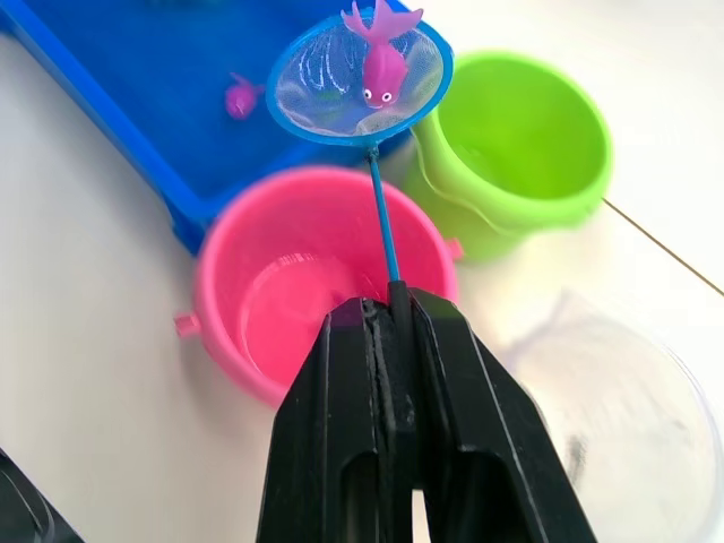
[request] Camera distance of the point at (500,209)? Tell me briefly.
[reply] 23.1 cm, roughly.
[request] For this image, is the camera closer to the point at (31,465) or not, when compared with the point at (169,260)? Return a boolean.
[reply] True
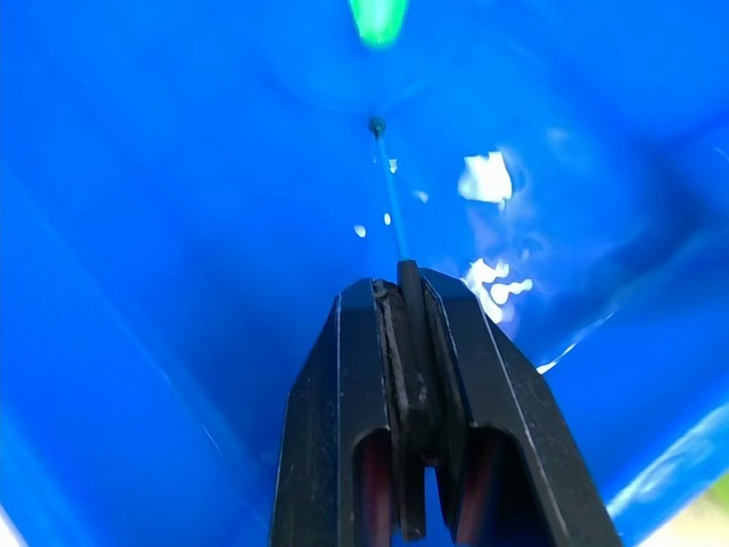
[request] Camera distance of the point at (537,81)? Tell me briefly.
[reply] 14.8 cm, roughly.
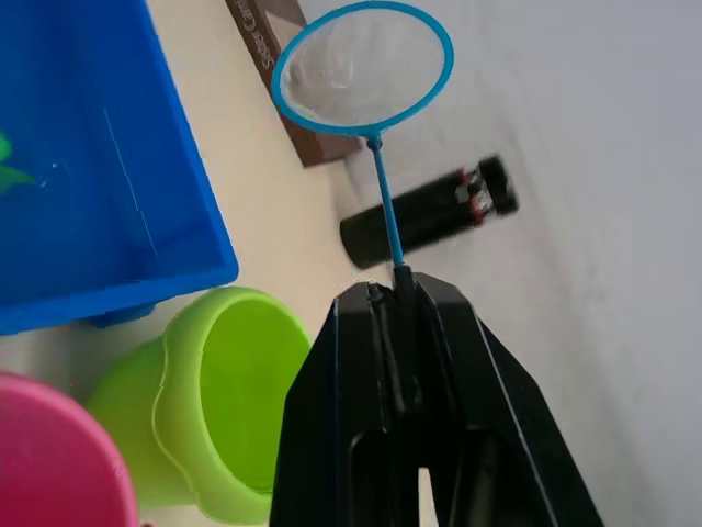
[request] Camera distance of the point at (359,265)? Tell me briefly.
[reply] 52.7 cm, roughly.
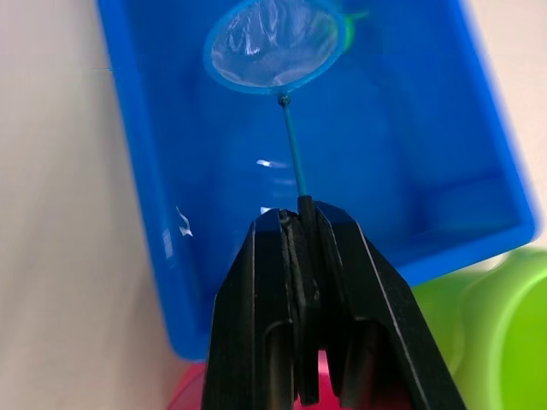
[request] Camera distance of the point at (452,20)? Tell me briefly.
[reply] 18.0 cm, roughly.
